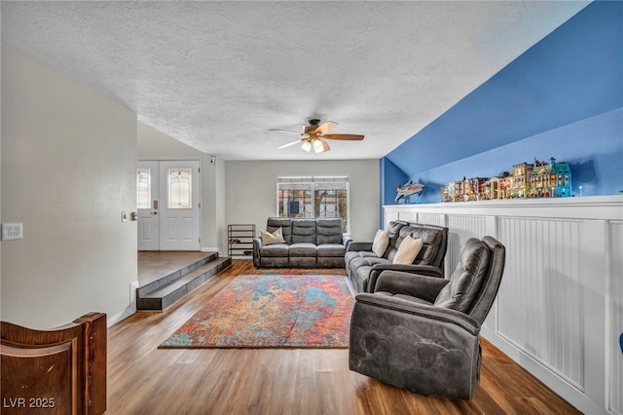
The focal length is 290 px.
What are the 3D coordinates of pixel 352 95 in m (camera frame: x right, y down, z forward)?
(0.42, -1.12, 2.94)

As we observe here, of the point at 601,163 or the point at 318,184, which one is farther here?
the point at 318,184

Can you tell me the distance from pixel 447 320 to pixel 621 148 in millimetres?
1586

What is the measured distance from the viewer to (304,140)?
387cm

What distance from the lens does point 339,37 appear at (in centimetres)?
192

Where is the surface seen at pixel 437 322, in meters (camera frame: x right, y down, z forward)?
(0.76, 0.70, 1.76)

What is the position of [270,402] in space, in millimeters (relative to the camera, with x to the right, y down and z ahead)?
(-258, 1218, 1816)

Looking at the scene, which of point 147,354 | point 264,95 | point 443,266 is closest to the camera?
point 147,354

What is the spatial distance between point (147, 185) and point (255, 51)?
5.49 metres

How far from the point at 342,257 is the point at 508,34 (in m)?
4.43

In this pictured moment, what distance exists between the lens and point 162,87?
8.94ft

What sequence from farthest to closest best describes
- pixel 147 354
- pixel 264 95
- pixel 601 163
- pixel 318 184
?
pixel 318 184 → pixel 264 95 → pixel 147 354 → pixel 601 163

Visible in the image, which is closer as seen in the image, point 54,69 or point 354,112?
point 54,69

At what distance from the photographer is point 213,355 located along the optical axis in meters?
2.41

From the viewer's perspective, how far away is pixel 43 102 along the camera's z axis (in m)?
2.24

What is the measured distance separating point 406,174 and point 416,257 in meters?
3.55

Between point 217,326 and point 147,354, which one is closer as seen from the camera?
point 147,354

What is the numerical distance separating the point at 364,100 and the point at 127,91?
2.35 m

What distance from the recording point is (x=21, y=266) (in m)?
2.07

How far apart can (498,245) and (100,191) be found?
341 cm

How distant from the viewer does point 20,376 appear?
2.42 feet

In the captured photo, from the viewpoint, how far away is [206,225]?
6.47 m

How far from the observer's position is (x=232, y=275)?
5270mm
